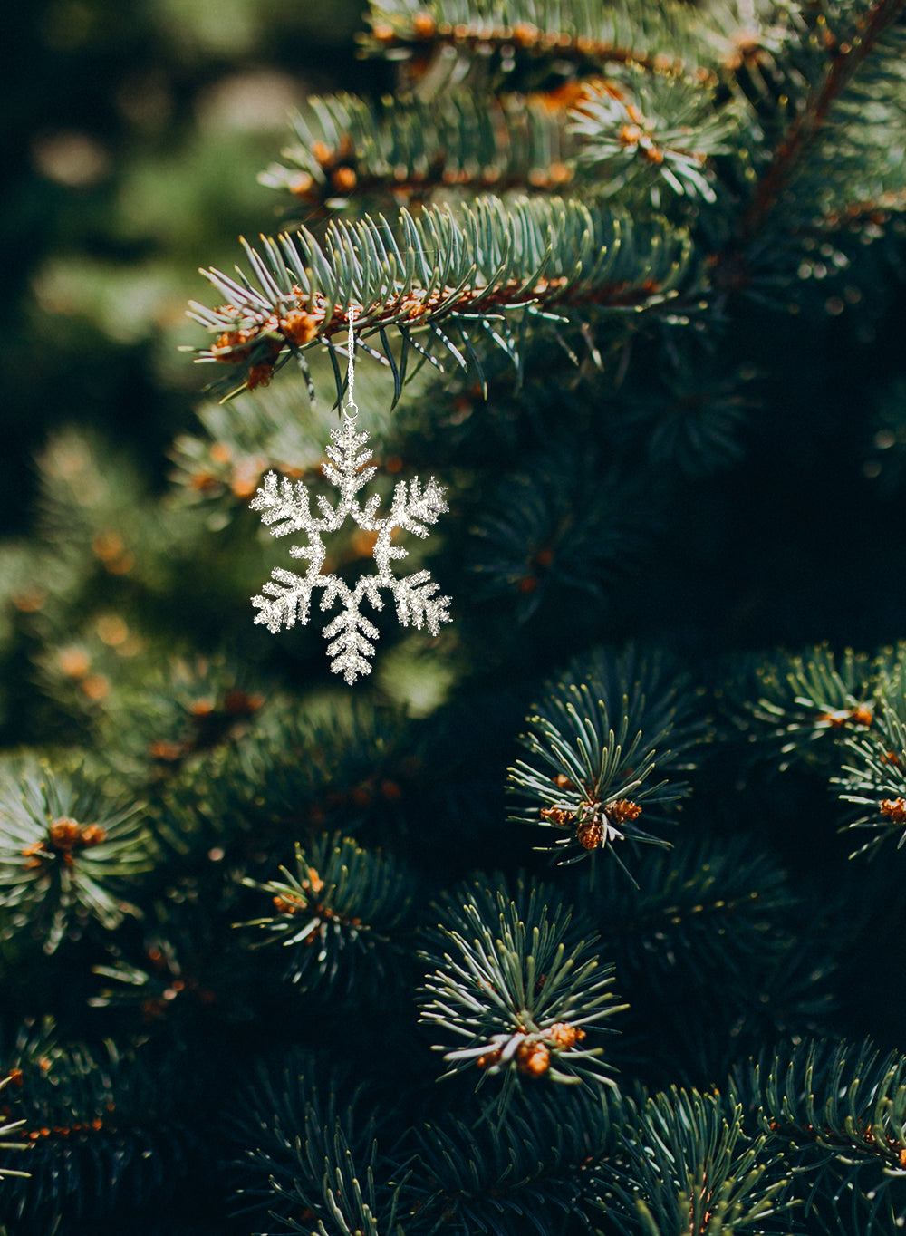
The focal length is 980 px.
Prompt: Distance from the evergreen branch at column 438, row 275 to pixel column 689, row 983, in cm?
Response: About 27.2 centimetres

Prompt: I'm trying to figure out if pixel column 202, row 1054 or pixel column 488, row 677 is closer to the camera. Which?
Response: Pixel column 202, row 1054

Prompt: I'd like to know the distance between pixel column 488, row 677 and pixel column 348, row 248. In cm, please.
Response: About 21.7 centimetres

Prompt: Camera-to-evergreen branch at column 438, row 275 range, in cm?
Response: About 32.8 centimetres

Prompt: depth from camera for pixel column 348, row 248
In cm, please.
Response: About 32.1 centimetres

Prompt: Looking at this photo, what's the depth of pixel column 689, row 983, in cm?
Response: About 36.7 centimetres

